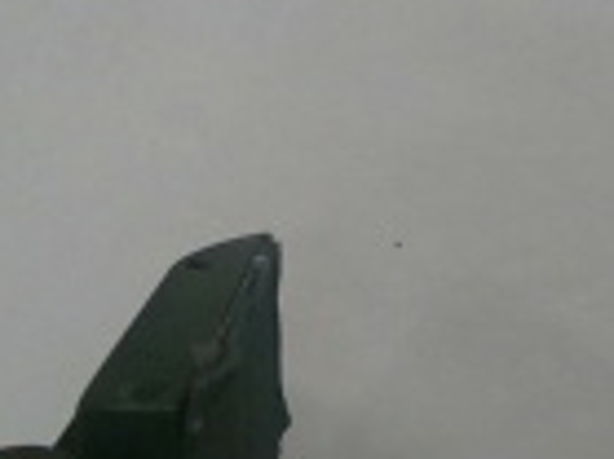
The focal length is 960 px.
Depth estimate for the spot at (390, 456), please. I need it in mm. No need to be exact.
Roughly 115 mm from the viewpoint.
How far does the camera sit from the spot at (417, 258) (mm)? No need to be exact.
129 mm, roughly.
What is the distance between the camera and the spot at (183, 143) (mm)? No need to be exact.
The camera is 151 mm from the spot at (183, 143).
